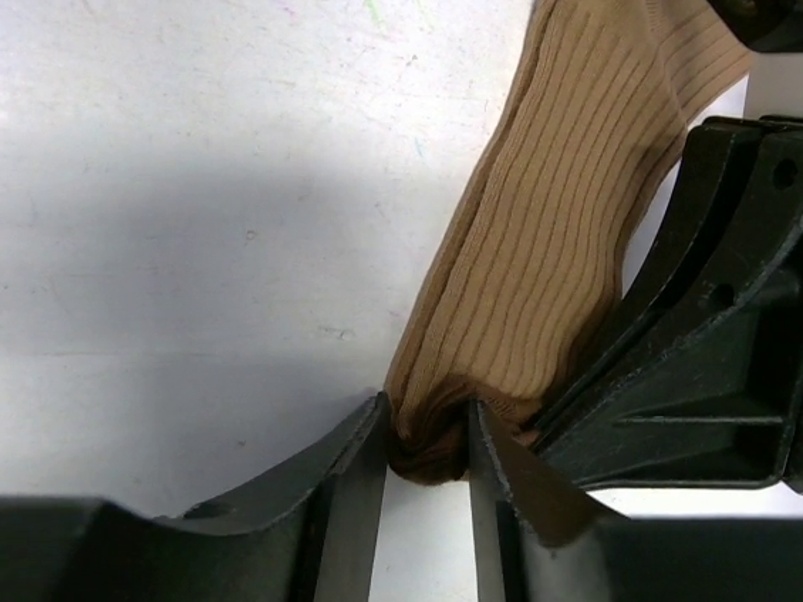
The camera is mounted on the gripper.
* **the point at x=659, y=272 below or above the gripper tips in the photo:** Above.
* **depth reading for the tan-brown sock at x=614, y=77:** 180 millimetres.
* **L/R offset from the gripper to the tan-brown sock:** Right: 59 millimetres.
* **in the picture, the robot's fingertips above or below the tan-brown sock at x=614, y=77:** Below.
